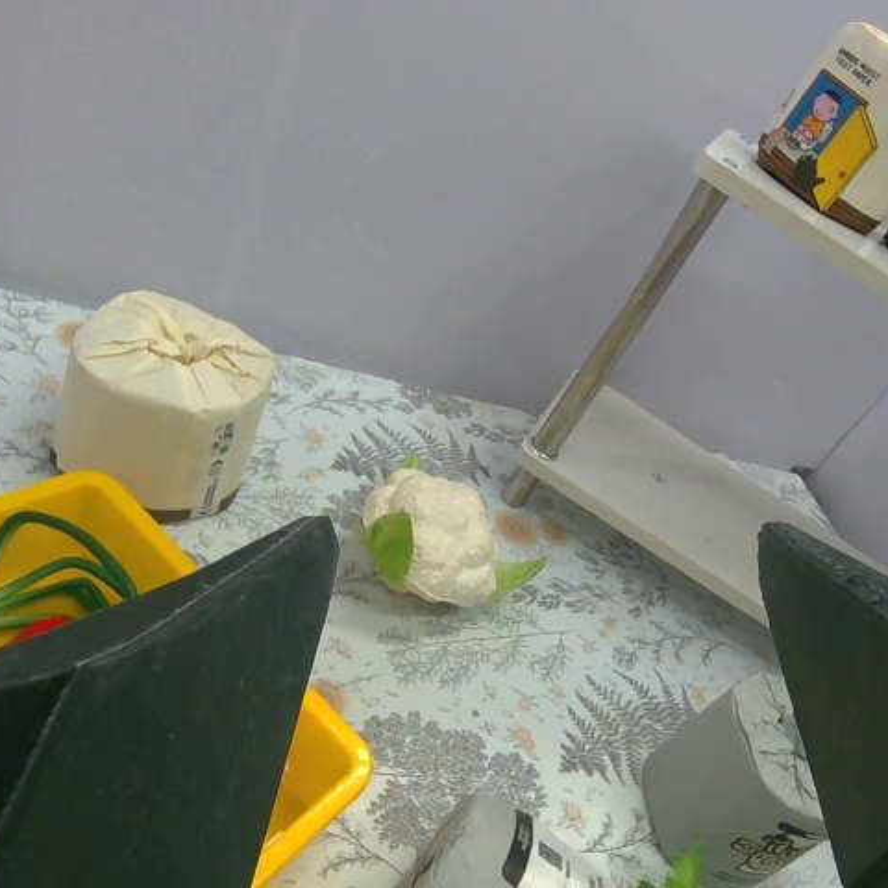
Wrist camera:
### Splitting the image down the middle, would the right piece hold less or more of the labelled cream roll at (165, 389) than the left piece?
Less

### Would an arrow drawn from the gripper pointing away from the labelled cream roll at (165, 389) aim to the left or right?
Right

